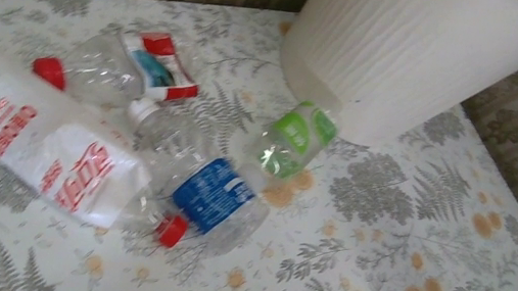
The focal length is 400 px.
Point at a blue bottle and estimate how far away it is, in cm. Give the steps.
Location: (206, 194)
Edge pixels: (162, 194), (216, 148)
Size in the image = sqrt((216 - 162)^2 + (194 - 148)^2) = 71 px
Actual size ≈ 6.4 cm
Distance = focal length * actual size / size in the image = 400 * 6.4 / 71 = 36.1 cm
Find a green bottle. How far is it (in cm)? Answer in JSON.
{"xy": [295, 137], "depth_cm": 41.6}
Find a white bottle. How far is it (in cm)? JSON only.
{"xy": [52, 154], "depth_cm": 31.2}
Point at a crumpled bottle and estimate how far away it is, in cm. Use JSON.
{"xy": [103, 56], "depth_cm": 37.9}
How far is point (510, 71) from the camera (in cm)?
41.2
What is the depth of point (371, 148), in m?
0.56
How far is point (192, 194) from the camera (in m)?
0.34
